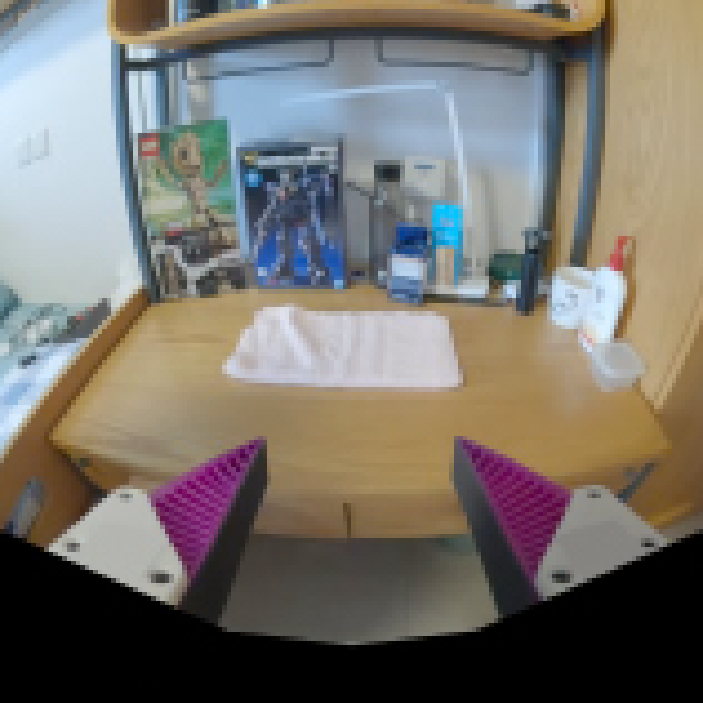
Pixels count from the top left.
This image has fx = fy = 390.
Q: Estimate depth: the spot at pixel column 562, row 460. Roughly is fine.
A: about 422 mm
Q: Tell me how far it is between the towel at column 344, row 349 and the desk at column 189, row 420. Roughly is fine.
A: about 262 mm
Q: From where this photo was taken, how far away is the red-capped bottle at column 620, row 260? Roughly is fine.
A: about 492 mm
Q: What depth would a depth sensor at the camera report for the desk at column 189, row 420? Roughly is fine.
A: about 507 mm
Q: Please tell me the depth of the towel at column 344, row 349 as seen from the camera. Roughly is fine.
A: about 615 mm
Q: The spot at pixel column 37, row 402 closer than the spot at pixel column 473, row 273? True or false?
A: true
